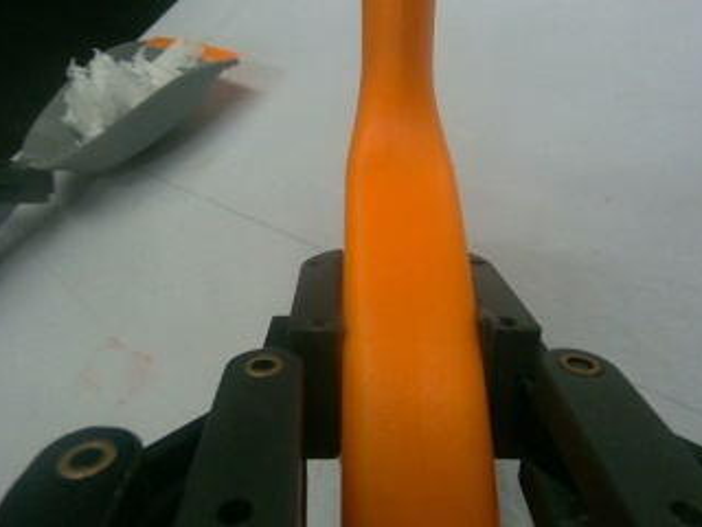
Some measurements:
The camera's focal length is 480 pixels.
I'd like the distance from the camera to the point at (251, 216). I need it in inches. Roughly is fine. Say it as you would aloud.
Ten inches.
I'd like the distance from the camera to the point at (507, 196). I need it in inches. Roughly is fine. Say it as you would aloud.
Seven inches.
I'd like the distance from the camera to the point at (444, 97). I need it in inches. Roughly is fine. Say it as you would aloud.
Nine inches.
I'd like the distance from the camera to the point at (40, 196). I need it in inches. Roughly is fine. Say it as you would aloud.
Thirteen inches.
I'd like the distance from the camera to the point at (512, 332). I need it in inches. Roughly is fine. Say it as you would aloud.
Three inches.
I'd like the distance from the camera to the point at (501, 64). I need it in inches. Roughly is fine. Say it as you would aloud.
Nine inches.
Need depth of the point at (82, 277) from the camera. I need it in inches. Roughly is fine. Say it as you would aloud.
Twelve inches.
